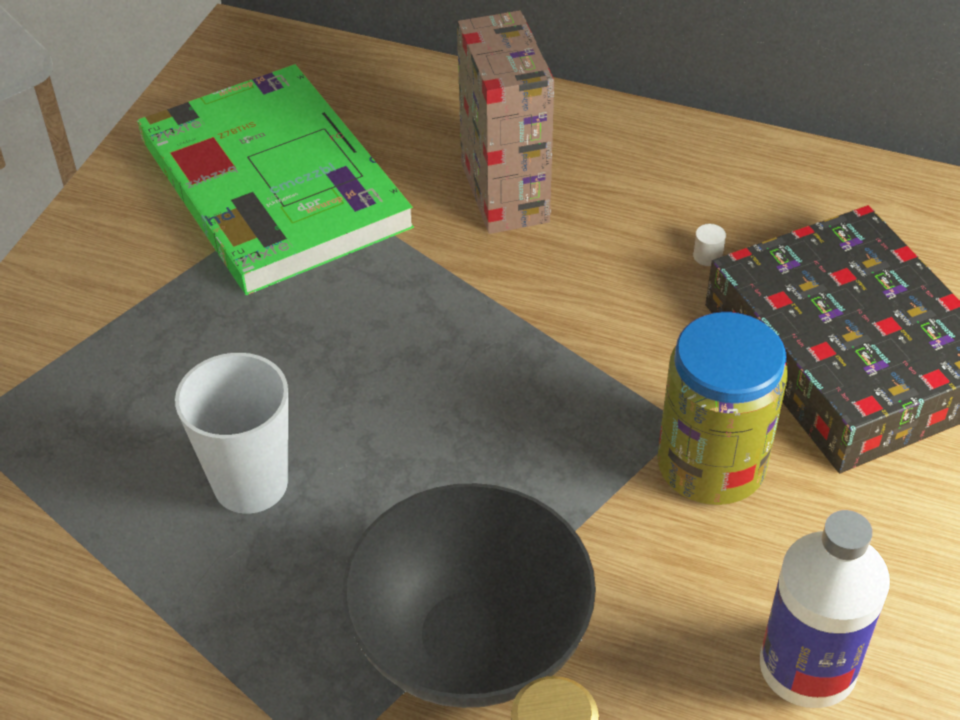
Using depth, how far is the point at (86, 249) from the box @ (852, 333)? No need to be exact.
0.7 m

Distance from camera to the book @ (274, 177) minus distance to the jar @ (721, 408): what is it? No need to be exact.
0.3 m

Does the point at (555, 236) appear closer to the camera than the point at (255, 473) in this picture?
nope

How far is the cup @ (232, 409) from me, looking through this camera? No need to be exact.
1.2 m

